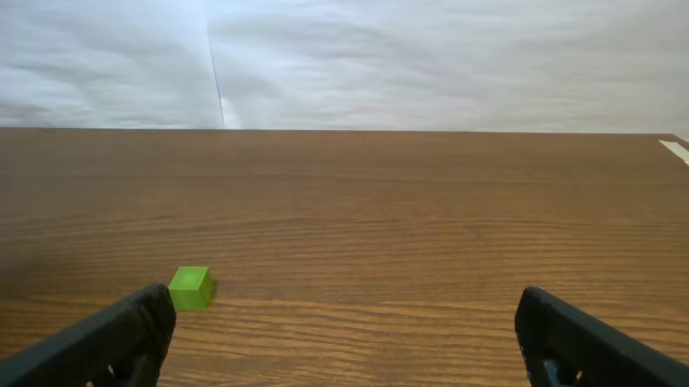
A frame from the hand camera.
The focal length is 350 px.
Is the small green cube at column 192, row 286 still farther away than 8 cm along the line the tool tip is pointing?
yes

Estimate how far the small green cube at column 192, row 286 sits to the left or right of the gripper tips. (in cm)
To line the gripper up with the small green cube at column 192, row 286, it needs to move 12.7 cm left.

